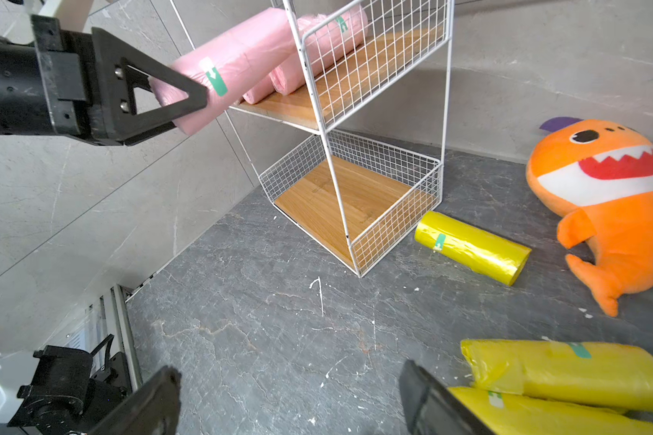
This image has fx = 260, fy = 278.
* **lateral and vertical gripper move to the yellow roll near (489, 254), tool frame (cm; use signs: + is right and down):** [+24.3, +8.3]
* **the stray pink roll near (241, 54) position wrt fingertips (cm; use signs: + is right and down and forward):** [-4.9, -11.5, +20.1]
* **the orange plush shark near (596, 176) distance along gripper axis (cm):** 23.2
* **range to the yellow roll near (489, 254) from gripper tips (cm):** 33.7
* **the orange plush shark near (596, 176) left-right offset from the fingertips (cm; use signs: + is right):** +34.5
